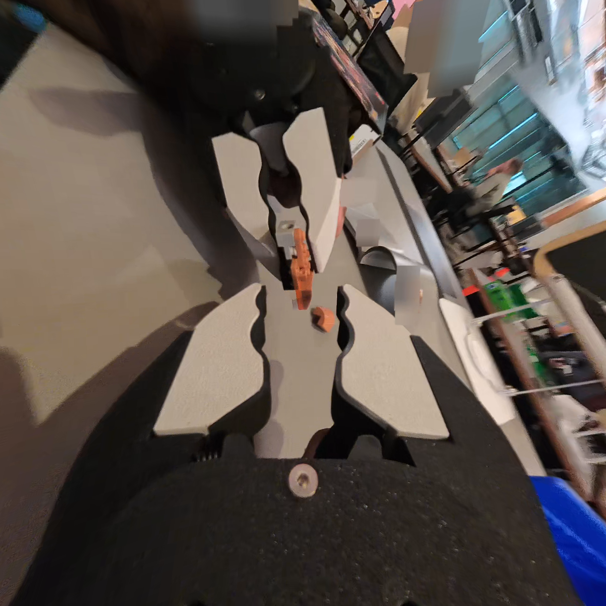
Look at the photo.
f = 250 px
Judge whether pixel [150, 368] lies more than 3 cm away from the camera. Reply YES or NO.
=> YES
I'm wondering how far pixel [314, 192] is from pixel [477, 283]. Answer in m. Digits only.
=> 1.756
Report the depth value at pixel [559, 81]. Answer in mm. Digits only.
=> 4733
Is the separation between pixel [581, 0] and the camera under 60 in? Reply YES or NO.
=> NO
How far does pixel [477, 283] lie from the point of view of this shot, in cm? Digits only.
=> 154.9
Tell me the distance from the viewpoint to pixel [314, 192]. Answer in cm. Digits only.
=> 14.7
